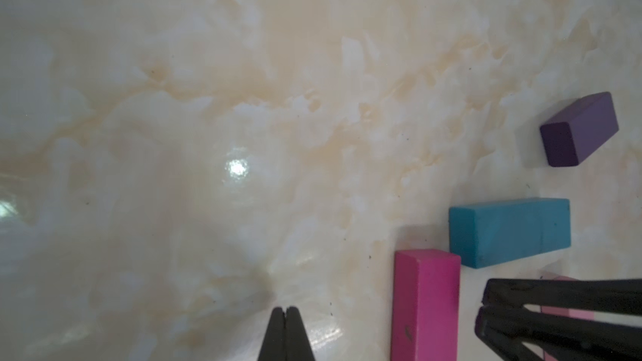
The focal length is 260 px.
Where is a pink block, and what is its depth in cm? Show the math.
Pixel: (425, 314)
Edge pixels: (392, 321), (457, 324)
Span in pixels = √((457 - 392)² + (324 - 321)²) = 65 px
True span ≈ 3.1 cm
Distance = focal length · true span / span in pixels = 260 · 3.1 / 65 = 12.4 cm
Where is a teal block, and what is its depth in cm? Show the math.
Pixel: (498, 232)
Edge pixels: (506, 200), (513, 259)
Span in pixels = √((513 - 506)² + (259 - 200)²) = 59 px
True span ≈ 3.1 cm
Distance = focal length · true span / span in pixels = 260 · 3.1 / 59 = 13.7 cm
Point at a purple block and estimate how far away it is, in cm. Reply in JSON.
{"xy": [582, 126], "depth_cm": 16.7}
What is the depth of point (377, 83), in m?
0.127
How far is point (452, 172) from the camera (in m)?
0.145
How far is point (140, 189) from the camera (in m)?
0.090
